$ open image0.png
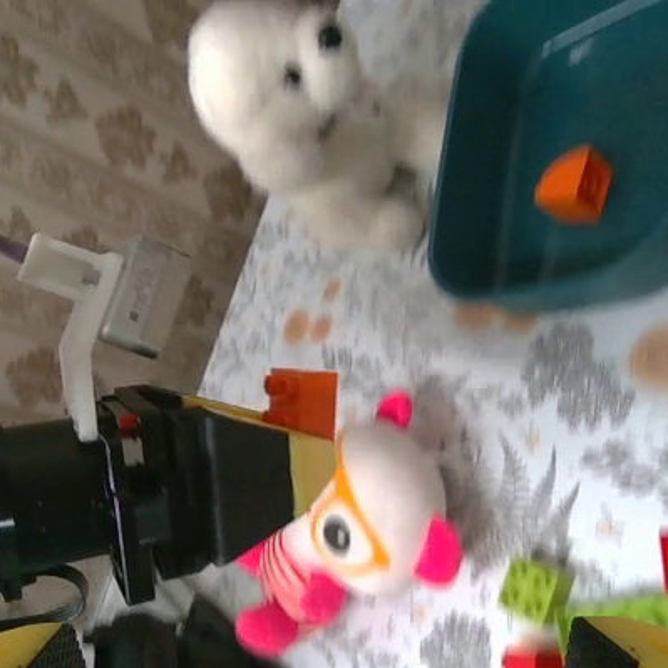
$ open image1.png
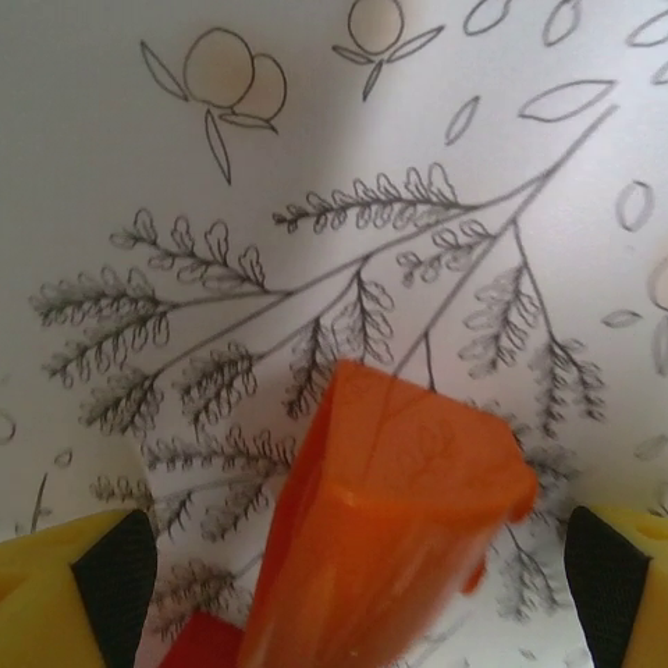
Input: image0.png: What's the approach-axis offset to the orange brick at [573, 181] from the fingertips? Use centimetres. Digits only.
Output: 35.4
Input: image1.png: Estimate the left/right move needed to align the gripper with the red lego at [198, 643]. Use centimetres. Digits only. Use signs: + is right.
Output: -3.1
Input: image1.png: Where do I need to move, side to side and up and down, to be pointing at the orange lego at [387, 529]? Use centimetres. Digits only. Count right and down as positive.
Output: [0.3, -2.7]
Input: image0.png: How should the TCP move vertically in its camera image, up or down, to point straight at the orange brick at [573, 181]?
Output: up
